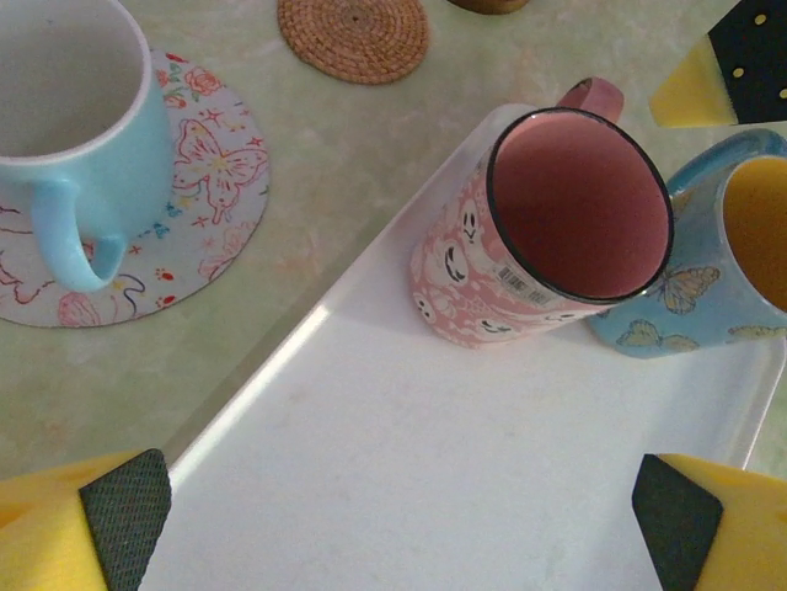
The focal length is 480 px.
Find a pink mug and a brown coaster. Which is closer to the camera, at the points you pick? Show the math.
Pink mug: at (553, 234), depth ≈ 27.0 cm
Brown coaster: at (364, 42), depth ≈ 33.2 cm
Comparison: 27.0 < 33.2
Closer: pink mug
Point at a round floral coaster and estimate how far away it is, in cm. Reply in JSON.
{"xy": [212, 216], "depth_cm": 27.6}
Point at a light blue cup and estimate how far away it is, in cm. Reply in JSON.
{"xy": [703, 302], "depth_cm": 23.1}
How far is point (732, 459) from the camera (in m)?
0.308
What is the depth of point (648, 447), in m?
0.304
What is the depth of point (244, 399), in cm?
24.9
